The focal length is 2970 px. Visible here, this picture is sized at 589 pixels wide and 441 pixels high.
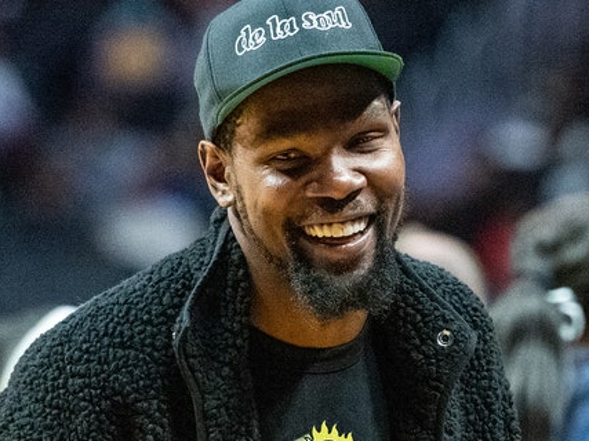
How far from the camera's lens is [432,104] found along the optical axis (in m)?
18.0

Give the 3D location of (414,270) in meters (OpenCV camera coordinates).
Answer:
(0.21, 0.09, 5.20)

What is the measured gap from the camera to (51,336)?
4676 mm

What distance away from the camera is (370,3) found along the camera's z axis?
1868cm

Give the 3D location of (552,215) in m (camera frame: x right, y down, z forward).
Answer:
(0.67, -0.01, 7.73)

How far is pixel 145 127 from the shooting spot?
722 inches

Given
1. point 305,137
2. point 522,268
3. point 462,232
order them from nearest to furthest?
point 305,137 → point 522,268 → point 462,232

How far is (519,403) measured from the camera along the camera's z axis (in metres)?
6.98

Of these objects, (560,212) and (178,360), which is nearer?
(178,360)

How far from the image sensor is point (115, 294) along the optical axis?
4811mm

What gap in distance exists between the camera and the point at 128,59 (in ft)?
60.6

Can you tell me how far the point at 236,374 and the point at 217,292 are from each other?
7.1 inches

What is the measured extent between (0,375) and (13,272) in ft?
27.6

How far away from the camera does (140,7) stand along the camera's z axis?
1899cm

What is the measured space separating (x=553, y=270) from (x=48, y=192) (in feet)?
34.7

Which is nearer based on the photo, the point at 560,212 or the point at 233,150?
the point at 233,150

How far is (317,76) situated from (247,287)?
0.43 m

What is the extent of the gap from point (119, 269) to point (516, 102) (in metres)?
2.78

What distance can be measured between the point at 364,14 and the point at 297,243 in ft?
1.38

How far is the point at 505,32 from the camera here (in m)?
18.1

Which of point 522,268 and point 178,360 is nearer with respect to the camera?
point 178,360

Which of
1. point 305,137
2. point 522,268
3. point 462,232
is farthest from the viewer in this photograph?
point 462,232

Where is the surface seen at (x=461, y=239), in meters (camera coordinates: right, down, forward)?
(0.92, 0.10, 16.28)
